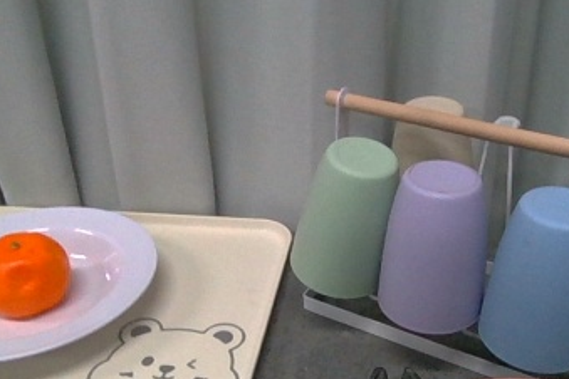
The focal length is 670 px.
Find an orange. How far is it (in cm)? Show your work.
Position in the image: (24, 270)
Edge pixels: (21, 232), (21, 317)
Size in pixels = 317 - 232 = 85 px
Real size ≈ 7.2 cm
Depth = focal length × real size / size in pixels = 670 × 7.2 / 85 = 56.8 cm
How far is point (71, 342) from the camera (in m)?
0.548
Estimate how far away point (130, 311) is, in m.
0.586
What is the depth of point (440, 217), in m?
0.432
